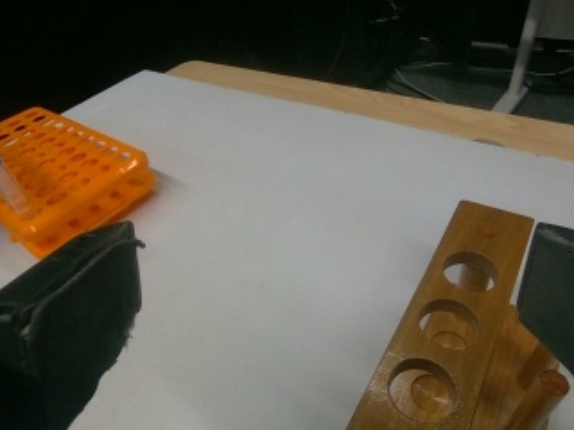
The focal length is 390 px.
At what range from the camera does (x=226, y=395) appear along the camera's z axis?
23.2cm

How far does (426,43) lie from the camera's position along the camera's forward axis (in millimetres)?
2049

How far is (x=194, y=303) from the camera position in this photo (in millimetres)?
285

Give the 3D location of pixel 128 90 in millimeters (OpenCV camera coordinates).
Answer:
(-248, -195, 608)

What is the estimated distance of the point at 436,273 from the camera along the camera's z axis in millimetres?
170

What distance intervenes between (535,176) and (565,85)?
1648 millimetres

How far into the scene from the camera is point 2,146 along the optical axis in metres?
0.417

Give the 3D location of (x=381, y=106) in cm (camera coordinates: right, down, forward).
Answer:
(12.0, -13.8, 49.4)

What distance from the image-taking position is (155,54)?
137.2cm

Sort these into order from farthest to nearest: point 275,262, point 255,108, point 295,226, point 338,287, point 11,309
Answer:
point 255,108
point 295,226
point 275,262
point 338,287
point 11,309

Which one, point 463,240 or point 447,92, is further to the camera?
point 447,92

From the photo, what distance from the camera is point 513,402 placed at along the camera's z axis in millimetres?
192

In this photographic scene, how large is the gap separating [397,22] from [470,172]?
1704mm

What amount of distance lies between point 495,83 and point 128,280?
196.0cm

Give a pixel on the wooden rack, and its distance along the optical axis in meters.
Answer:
(454, 305), 0.160 meters

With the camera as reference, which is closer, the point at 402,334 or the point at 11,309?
the point at 11,309

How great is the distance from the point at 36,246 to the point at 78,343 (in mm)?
305

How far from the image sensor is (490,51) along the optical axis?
1.921 m
